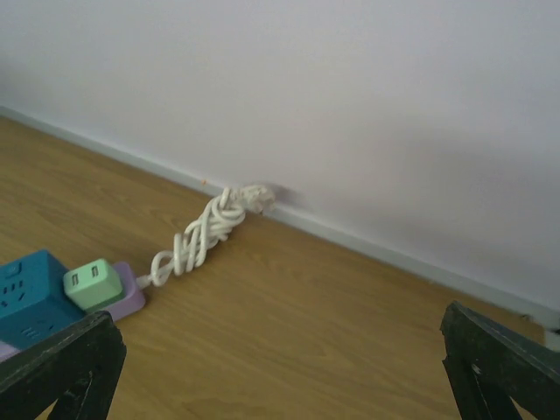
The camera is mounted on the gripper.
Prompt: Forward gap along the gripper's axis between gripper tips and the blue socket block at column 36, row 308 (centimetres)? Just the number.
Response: 15.0

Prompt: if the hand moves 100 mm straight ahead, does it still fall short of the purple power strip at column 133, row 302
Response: Yes

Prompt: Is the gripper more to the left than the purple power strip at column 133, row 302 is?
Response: No

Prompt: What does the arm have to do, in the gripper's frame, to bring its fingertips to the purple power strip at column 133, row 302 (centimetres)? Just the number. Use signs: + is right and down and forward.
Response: [-15.8, 17.5, 21.1]

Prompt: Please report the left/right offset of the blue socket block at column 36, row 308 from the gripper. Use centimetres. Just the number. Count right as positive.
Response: -20.8

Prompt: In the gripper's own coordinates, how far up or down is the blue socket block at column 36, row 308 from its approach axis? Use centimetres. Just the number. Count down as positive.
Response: 12.9

